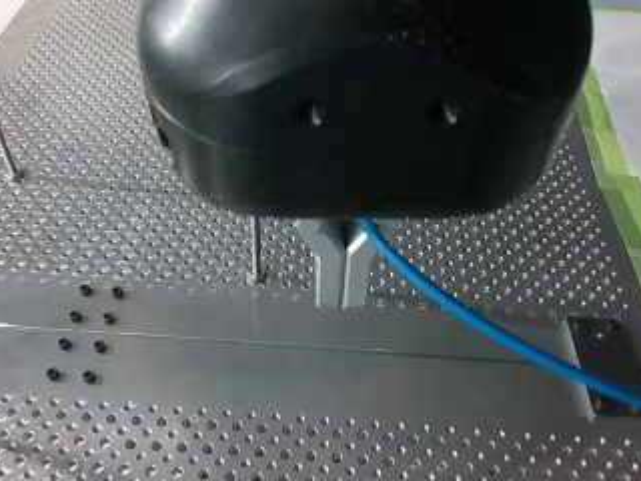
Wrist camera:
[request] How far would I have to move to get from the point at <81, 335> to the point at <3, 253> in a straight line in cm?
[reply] 13.8
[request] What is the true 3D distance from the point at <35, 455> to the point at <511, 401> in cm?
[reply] 38.2
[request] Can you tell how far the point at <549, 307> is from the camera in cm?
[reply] 58.6
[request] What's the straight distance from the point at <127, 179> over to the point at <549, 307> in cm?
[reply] 46.0
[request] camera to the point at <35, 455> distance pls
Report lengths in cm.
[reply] 45.3
